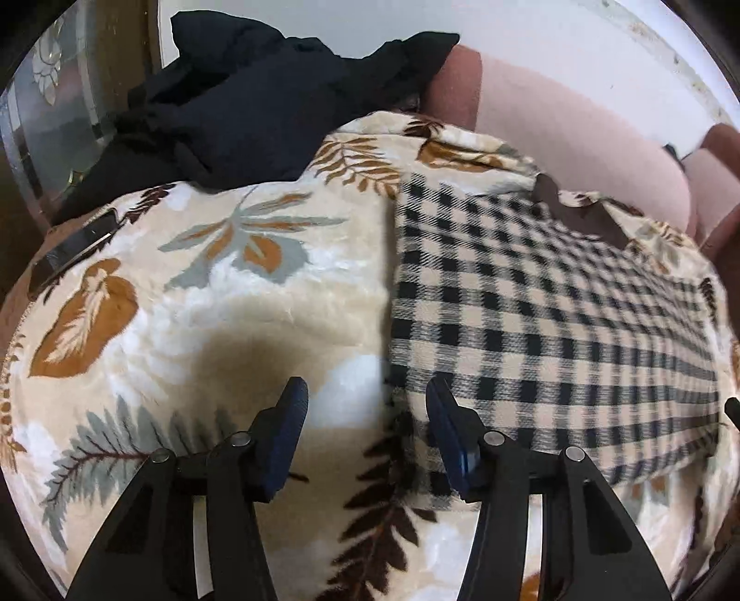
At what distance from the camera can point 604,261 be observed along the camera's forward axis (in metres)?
0.221

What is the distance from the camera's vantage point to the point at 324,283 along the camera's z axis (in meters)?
0.178

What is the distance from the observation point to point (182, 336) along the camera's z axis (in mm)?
160

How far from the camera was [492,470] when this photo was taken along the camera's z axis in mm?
66

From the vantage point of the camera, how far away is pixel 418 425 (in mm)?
136

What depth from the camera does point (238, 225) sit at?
0.221m

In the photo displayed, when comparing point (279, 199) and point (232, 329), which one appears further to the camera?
point (279, 199)

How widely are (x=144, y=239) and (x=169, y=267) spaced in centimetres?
7.8

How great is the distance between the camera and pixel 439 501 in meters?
0.113

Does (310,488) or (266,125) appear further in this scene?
(266,125)

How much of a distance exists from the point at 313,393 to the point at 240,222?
167 mm

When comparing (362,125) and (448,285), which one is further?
(362,125)

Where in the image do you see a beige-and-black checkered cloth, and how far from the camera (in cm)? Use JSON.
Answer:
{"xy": [546, 305], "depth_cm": 17.1}

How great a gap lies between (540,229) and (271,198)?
26.9 centimetres

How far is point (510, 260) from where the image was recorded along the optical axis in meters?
0.196

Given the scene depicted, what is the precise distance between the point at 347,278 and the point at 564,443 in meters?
0.179

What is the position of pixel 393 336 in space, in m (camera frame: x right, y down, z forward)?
(0.015, 0.015, 0.162)

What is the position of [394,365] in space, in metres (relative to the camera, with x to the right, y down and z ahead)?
(0.014, 0.030, 0.156)
